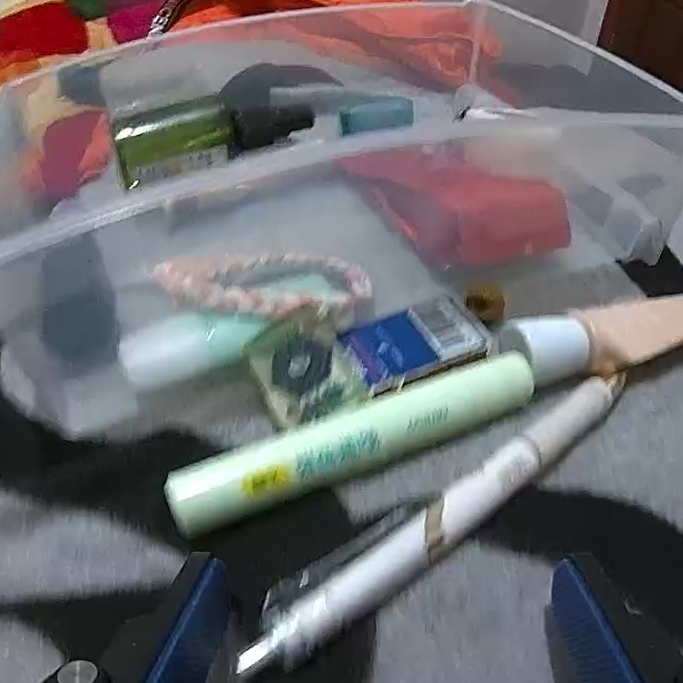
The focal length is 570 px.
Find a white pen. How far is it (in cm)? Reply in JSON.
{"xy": [357, 588], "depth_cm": 12.3}
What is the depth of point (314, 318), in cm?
16.8
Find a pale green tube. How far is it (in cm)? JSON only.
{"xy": [224, 488], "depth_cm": 13.3}
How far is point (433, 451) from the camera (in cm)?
15.9
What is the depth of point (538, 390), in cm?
17.6
